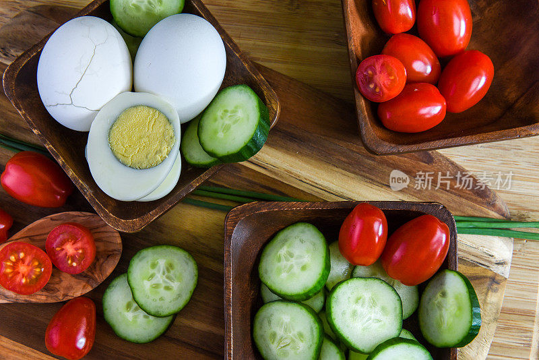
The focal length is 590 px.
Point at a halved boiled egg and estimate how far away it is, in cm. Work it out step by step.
Pixel: (133, 145)
Opposite edges: (114, 197), (151, 94)
Size in the image = √((151 - 114)² + (197 - 94)²) = 109 px
Physical size ≈ 5.4 cm
Depth = focal length × physical size / size in the image = 590 × 5.4 / 109 = 29.2 cm
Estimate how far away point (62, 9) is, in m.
0.350
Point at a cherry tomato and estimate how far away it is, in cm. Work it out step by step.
Pixel: (416, 250)
Opposite edges: (391, 277), (442, 222)
Size in the image = √((442 - 391)² + (277 - 222)²) = 75 px
Physical size ≈ 3.8 cm
Depth = focal length × physical size / size in the image = 590 × 3.8 / 75 = 29.9 cm
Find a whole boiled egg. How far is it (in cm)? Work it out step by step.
Pixel: (83, 70)
Opposite edges: (62, 124), (103, 20)
Size in the image = √((103 - 62)² + (124 - 20)²) = 112 px
Physical size ≈ 5.4 cm
Depth = focal length × physical size / size in the image = 590 × 5.4 / 112 = 28.4 cm
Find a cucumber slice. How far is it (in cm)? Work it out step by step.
Pixel: (234, 125)
Opposite edges: (217, 158), (251, 89)
Size in the image = √((251 - 217)² + (158 - 89)²) = 77 px
Physical size ≈ 3.8 cm
Depth = focal length × physical size / size in the image = 590 × 3.8 / 77 = 29.1 cm
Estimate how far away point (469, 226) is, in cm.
34.4
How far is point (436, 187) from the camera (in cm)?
35.2
